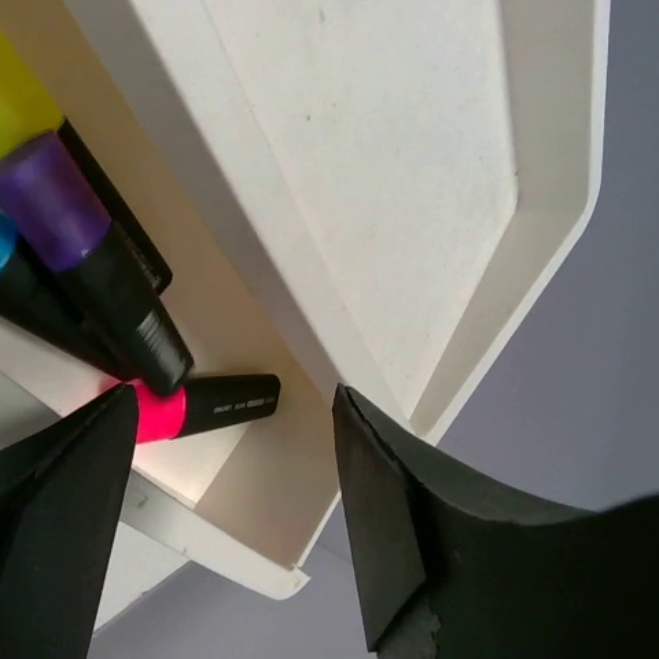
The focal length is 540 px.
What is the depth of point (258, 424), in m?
0.29
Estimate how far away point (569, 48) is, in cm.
23.8
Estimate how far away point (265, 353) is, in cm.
27.5
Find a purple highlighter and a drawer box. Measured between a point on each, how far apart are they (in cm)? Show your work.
Purple highlighter: pixel (39, 186), depth ≈ 15.2 cm
Drawer box: pixel (144, 76), depth ≈ 11.1 cm
Offset across the image ≈ 4.0 cm
Depth offset = 15.2 - 11.1 = 4.1 cm
Straight-line distance = √(offset across the image² + depth offset²) = √(4.0² + 4.1²) = 5.7 cm
